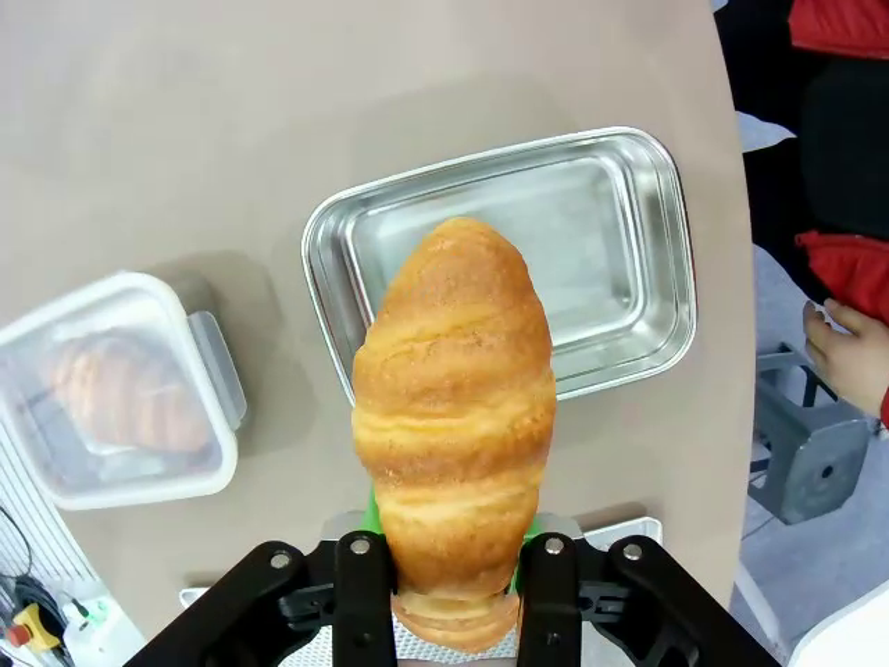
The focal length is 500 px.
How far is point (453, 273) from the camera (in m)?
0.103
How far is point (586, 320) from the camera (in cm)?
29.4
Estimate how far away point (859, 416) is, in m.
0.878
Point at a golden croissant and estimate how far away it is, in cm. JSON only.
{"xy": [457, 418], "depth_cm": 10.2}
